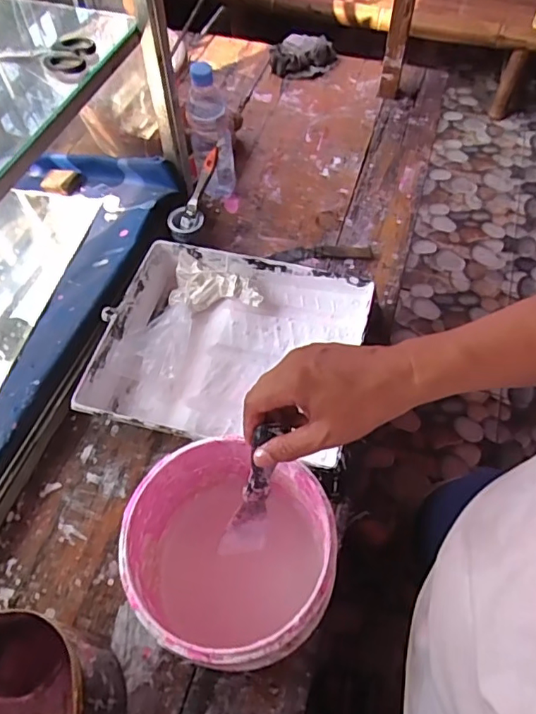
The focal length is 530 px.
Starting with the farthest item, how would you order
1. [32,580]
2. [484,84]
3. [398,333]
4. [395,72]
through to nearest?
1. [484,84]
2. [398,333]
3. [395,72]
4. [32,580]

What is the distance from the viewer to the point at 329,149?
3.373 ft

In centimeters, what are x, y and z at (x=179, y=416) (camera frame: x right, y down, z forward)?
(-11.8, 7.8, 70.8)

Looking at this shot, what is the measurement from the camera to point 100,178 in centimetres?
93.7

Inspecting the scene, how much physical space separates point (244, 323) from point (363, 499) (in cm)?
82.8

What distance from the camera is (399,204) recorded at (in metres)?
0.946

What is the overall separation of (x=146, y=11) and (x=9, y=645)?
0.714 m

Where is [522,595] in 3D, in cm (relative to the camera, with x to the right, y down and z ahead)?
(14.8, 13.9, 31.7)

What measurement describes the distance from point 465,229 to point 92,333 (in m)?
1.577

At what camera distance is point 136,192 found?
2.870 feet

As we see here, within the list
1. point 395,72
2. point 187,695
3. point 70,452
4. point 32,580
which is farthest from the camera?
point 395,72

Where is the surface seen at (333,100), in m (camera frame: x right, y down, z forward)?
(0.141, -0.560, 1.124)

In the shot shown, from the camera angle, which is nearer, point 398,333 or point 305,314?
point 305,314

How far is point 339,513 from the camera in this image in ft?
2.188

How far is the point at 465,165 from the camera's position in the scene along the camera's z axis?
2.104 m

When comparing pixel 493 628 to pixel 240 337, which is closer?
pixel 493 628

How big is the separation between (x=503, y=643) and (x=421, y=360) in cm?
18.2

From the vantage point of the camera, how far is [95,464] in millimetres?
700

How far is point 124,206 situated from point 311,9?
187.4 cm

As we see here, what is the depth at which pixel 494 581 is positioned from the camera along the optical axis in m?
0.335

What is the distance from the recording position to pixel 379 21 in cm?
209.9

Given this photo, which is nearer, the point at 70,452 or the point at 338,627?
the point at 70,452

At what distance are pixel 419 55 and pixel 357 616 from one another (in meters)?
2.131
